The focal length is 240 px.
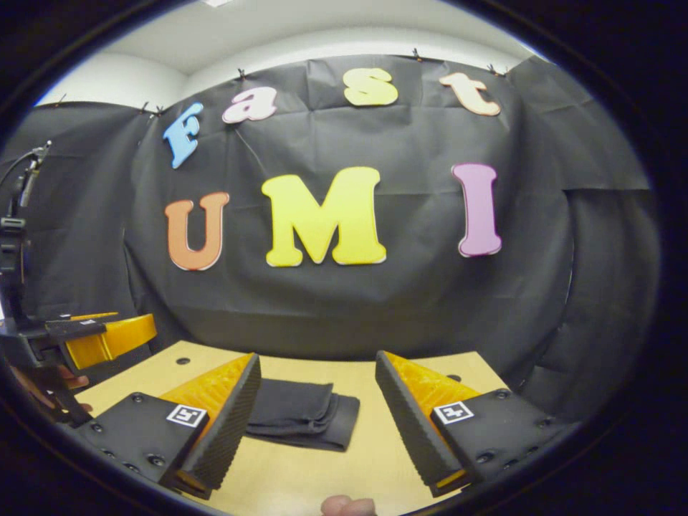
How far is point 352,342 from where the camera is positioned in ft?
2.23

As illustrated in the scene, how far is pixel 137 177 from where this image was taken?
58.4 centimetres

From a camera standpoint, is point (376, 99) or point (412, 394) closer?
point (412, 394)

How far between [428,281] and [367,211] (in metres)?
0.29

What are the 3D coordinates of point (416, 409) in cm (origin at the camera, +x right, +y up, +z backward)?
(3.5, -7.5, -7.8)

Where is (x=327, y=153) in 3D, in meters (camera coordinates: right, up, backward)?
(-0.043, 0.368, -0.650)

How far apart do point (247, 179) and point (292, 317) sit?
1.737 feet

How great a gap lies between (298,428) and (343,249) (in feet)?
1.74

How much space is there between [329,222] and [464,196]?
42.0 centimetres

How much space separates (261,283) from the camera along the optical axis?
67.9 centimetres

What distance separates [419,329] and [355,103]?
0.89 meters

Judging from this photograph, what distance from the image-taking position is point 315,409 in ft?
1.31

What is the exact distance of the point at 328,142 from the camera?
25.60 inches

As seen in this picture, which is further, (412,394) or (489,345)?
(489,345)

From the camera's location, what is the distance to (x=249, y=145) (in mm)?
661

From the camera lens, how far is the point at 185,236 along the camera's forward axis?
654 millimetres

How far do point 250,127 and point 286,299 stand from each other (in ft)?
2.28

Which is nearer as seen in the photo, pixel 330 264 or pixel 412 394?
pixel 412 394

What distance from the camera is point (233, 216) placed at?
0.67 metres

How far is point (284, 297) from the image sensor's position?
2.215 feet

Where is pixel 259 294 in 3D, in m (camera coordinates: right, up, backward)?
(-0.265, -0.129, -0.682)
